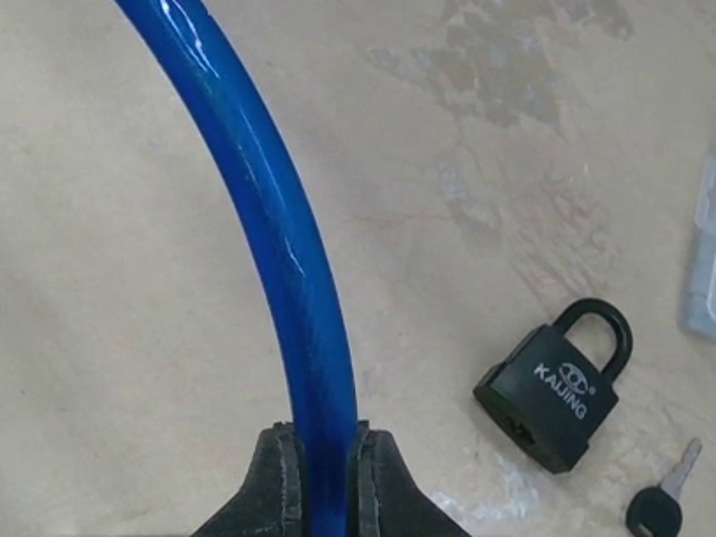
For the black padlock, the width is 5.2cm.
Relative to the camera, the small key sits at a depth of 37.5cm.
